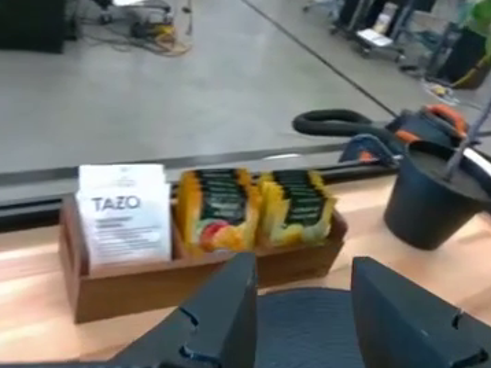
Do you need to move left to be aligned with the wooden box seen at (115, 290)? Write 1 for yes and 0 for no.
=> 1
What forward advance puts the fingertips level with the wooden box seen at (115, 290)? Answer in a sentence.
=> In the gripper's forward direction, the gap from the tips to the wooden box seen at (115, 290) measures 18.7 cm.
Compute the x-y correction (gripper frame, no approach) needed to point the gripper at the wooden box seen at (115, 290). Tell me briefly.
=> It's 12.5 cm to the left and 12.1 cm down.
